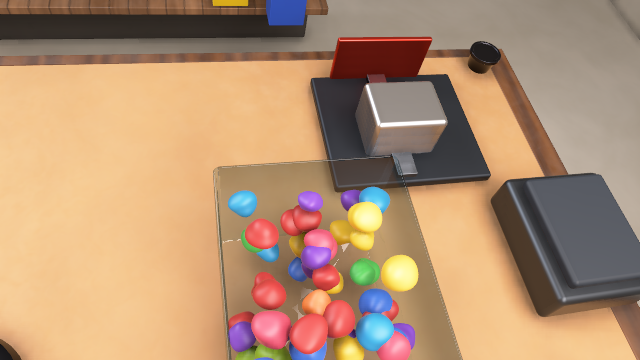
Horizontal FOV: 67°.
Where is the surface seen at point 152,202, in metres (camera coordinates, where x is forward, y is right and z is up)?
(0.844, -0.290, -0.039)

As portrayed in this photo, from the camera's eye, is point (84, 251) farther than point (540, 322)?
No

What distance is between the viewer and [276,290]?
0.645 meters

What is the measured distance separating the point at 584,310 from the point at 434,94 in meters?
0.461

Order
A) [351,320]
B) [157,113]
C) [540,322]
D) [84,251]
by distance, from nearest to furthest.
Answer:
[351,320]
[84,251]
[540,322]
[157,113]

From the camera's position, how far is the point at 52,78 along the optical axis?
37.73 inches

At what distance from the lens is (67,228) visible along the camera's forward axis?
796mm

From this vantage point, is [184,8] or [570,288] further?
[184,8]

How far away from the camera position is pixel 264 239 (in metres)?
0.632

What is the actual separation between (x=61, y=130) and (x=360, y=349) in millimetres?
668

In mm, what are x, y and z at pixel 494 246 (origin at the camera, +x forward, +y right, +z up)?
(898, 322, -123)

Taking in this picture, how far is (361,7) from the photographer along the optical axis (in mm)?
2378

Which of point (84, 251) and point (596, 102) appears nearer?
point (84, 251)

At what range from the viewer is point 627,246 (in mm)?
815

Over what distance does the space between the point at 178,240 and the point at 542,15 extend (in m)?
2.448

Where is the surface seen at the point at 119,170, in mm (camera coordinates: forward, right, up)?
(869, -358, 17)

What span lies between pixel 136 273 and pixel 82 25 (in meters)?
1.536

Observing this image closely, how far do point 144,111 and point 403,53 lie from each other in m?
0.534

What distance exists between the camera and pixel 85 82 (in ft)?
3.166

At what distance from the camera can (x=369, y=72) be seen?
104.0 cm

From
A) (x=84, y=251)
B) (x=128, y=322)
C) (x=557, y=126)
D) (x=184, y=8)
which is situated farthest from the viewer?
(x=557, y=126)

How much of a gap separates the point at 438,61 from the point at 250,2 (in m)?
0.842

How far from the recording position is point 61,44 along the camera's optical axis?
1.963 meters
